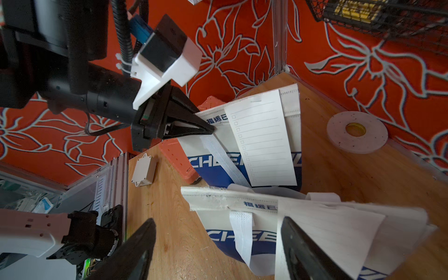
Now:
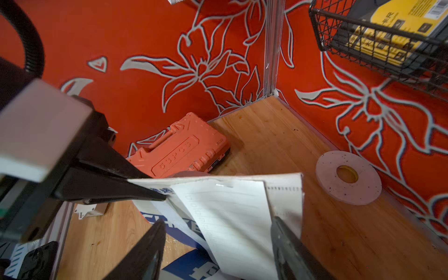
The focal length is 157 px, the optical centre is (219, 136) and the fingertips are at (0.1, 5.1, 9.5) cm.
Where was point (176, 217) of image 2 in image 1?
[218, 148]
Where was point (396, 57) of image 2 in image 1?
[368, 17]
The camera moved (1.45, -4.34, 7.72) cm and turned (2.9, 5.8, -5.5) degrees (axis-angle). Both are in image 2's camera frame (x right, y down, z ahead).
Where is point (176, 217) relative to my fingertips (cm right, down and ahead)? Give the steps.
Match in image 1: (218, 148)
Lens distortion: small, but non-square pixels can throw off triangulation
Estimated depth ≈ 18.0 cm
Right of the camera ≈ -4.9 cm
Down from the camera ≈ 8.6 cm
From the fingertips = (right, down, depth) - fingertips = (-4.9, 8.6, 18.0) - (0.1, 5.1, 9.5) = (-5.0, 3.5, 8.5) cm
Between the fingers? no
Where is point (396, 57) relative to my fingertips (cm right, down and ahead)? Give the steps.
Match in image 1: (368, 17)
Lens distortion: small
With the camera's turn undone = (368, 17) rotated by (-2.9, -5.8, 5.5) degrees = (345, 51)
Shift in x = 345 - 396 = -51 px
Pixels from centre = 345 - 219 = 126 px
Depth = (focal length * move right - pixels from centre * move ahead) / shift = (157 * 1.45 - 126 * 7.72) / (-51) = (227.65 - 972.72) / (-51) = -745.07 / (-51) = 14.6 cm
Right of the camera ≈ 16.6 cm
Down from the camera ≈ -6.9 cm
From the fingertips = (right, down, depth) - fingertips = (16.6, -6.9, 14.6) - (0.1, 5.1, 9.5) = (16.5, -12.0, 5.1) cm
Between the fingers? no
